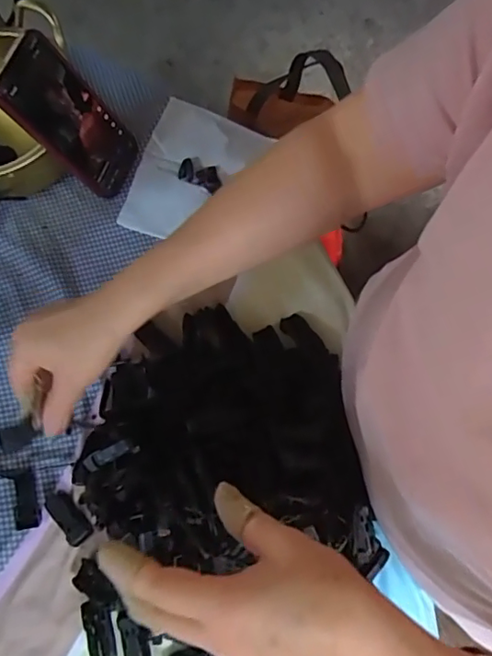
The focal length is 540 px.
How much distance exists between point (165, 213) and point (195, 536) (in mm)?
313

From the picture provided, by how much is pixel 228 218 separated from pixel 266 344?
0.17m

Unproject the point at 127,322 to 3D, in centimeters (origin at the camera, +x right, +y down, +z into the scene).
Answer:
(-8.5, -0.5, 38.0)

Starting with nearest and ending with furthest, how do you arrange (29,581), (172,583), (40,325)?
(172,583) → (40,325) → (29,581)

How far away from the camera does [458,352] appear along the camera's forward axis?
24.2 cm

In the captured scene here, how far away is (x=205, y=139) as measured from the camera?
0.57 m

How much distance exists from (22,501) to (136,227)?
0.28 metres

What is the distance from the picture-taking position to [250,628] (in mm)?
258

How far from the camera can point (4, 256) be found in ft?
1.79

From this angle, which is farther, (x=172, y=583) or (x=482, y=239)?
(x=172, y=583)

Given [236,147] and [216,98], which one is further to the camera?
[216,98]

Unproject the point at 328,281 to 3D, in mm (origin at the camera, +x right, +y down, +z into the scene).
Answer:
(80, -48, 522)

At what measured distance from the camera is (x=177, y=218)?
0.55m

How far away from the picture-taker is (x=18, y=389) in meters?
0.40

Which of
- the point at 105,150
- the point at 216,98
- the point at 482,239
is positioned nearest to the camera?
the point at 482,239

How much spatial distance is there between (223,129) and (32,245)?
23.8 cm

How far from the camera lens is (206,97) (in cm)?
159.8

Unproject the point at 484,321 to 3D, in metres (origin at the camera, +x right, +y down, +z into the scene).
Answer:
(0.098, -0.004, 0.224)

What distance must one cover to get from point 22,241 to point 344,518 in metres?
0.41

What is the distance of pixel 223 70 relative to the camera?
1.61 m

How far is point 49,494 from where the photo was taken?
0.48 m

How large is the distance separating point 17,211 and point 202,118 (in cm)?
22.3

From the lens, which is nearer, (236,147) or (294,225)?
(294,225)
